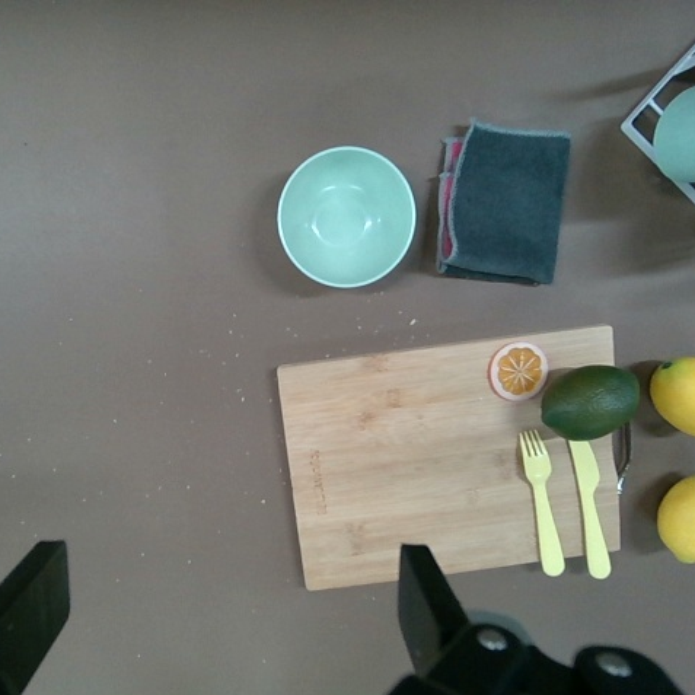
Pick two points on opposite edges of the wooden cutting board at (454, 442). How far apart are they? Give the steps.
Physical size ~ 23.7 cm
Opposite edges: (443, 346), (470, 570)
Size in pixels = sqrt((470 - 443)**2 + (570 - 346)**2) = 226 px
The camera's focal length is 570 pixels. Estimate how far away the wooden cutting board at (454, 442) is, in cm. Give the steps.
Depth = focal length * physical size / size in pixels = 570 * 23.7 / 226 = 59.8 cm
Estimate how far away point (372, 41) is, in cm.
51.9
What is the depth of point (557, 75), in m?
0.523
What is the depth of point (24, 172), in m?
0.535
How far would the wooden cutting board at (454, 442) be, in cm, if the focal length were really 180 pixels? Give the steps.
Depth = focal length * physical size / size in pixels = 180 * 23.7 / 226 = 18.9 cm
